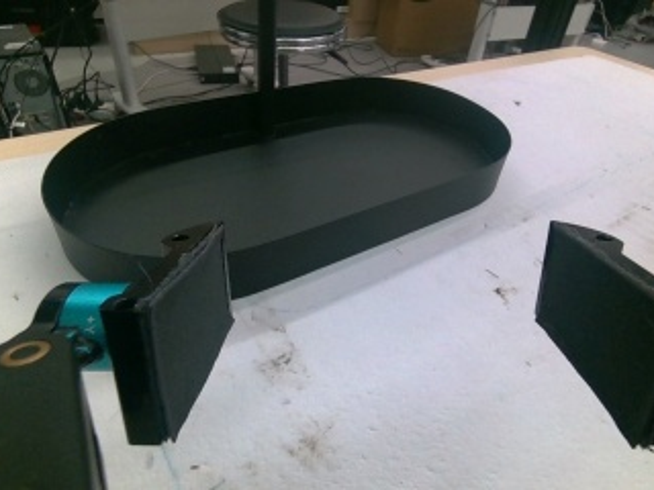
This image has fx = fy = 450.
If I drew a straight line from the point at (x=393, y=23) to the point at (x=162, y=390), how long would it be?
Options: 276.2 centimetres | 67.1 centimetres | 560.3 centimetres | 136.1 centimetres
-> 276.2 centimetres
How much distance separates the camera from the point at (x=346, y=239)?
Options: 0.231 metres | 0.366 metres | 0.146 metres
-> 0.231 metres
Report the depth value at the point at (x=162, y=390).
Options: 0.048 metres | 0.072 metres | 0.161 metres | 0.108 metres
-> 0.072 metres
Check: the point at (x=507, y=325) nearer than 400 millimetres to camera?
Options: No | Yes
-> Yes
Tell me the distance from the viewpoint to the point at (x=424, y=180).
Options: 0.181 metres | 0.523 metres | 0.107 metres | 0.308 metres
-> 0.308 metres
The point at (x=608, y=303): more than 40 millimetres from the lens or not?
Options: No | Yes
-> Yes
